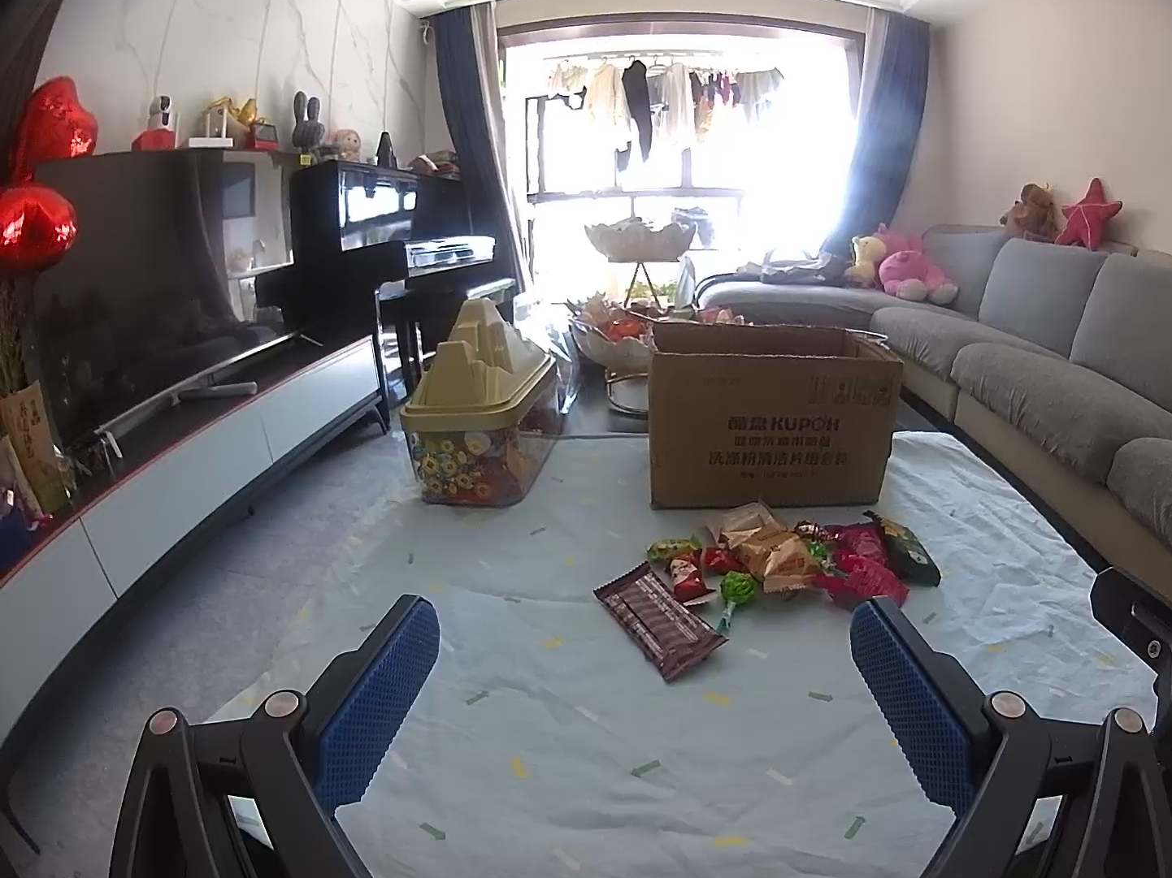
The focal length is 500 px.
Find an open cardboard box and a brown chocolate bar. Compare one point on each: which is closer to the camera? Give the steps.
Open cardboard box: pixel (773, 425), depth ≈ 42.8 cm
Brown chocolate bar: pixel (658, 627), depth ≈ 31.2 cm
Compare the depths: 31.2 < 42.8
Closer to the camera: brown chocolate bar
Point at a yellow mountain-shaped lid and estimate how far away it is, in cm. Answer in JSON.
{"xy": [483, 416], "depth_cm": 43.4}
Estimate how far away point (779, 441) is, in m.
0.435
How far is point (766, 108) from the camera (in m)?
2.902
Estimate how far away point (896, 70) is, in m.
2.046
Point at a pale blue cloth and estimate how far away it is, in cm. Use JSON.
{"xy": [568, 717], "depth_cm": 25.7}
